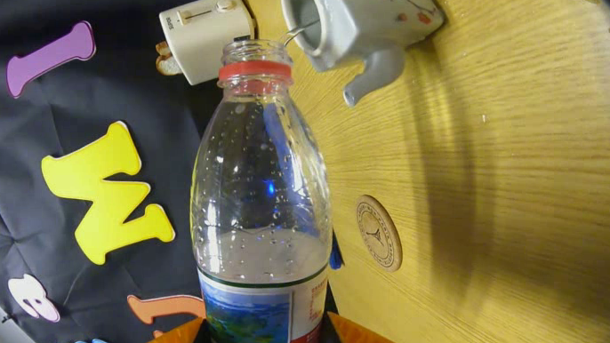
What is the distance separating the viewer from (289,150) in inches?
3.98

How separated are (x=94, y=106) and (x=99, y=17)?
0.30 m

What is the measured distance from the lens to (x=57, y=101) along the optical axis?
52.4 centimetres

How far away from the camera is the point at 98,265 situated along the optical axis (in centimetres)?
59.1

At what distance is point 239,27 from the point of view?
39.5cm

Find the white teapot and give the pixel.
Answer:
(354, 11)

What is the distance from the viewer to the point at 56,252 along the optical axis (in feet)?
1.83

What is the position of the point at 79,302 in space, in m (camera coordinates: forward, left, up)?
(0.588, 0.700, -0.452)

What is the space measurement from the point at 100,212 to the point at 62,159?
203 millimetres

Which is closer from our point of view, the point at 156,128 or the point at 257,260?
the point at 257,260

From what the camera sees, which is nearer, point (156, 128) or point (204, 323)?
point (204, 323)

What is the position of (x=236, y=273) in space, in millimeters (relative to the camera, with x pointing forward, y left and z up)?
(92, 24, -41)

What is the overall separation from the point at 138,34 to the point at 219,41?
369 mm

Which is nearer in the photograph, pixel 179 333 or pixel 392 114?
pixel 179 333

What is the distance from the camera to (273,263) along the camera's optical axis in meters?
0.09

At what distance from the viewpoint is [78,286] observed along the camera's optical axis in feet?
1.91

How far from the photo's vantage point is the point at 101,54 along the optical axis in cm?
54.2

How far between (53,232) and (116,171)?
0.31 metres
